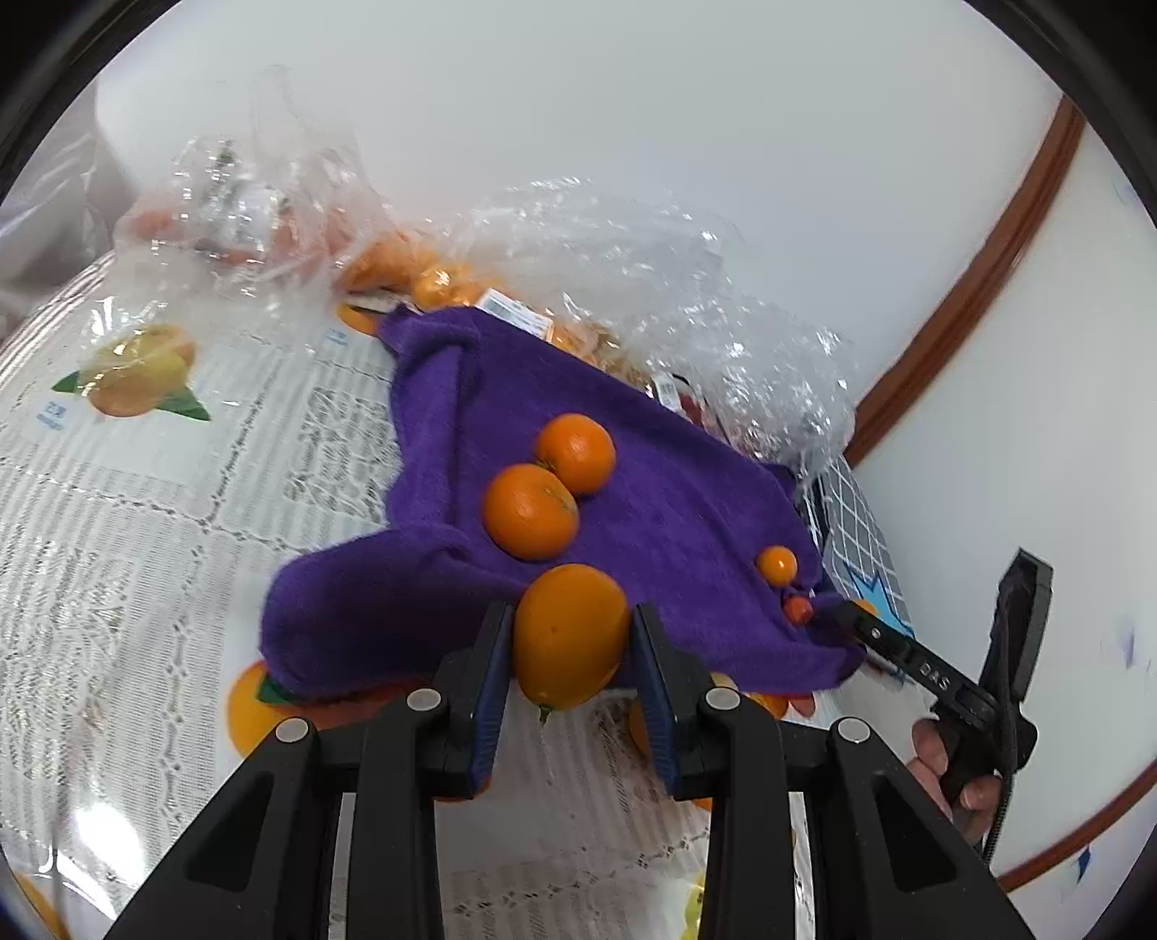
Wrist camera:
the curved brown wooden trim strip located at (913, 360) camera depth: 575 millimeters
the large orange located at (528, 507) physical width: 36 millimeters
